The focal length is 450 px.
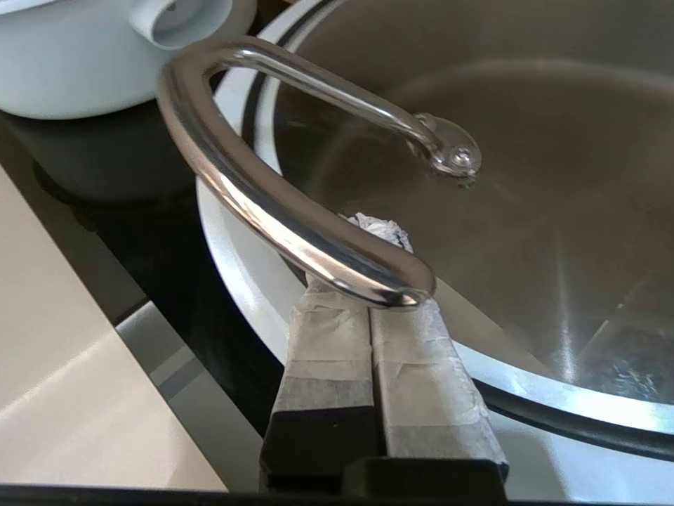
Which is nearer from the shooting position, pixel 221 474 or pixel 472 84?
pixel 221 474

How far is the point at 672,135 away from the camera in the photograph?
0.940ft

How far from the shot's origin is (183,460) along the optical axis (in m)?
0.227

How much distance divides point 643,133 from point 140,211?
0.354 m

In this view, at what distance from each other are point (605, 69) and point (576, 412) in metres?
0.283

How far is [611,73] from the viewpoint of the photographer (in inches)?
12.05

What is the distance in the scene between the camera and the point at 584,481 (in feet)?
0.331

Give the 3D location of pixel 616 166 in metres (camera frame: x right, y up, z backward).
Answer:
(0.176, 0.054, -0.288)

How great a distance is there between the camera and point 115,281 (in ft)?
0.998

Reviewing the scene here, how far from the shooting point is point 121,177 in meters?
0.371

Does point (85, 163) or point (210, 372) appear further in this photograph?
point (85, 163)

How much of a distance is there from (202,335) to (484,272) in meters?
0.171

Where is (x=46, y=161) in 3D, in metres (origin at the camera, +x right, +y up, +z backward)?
(-0.261, 0.082, -0.397)

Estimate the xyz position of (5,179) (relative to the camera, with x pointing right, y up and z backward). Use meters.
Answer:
(-0.293, 0.065, -0.389)

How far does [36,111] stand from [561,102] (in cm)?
45.2

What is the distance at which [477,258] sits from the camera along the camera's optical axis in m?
0.271

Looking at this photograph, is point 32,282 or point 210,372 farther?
point 32,282

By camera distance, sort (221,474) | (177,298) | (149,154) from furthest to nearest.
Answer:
(149,154) > (177,298) > (221,474)

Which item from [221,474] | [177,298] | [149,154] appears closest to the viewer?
[221,474]

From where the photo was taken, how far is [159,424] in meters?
0.240

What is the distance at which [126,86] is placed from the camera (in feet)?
1.308

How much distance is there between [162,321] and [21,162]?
0.247 meters

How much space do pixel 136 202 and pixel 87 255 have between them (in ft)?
0.182
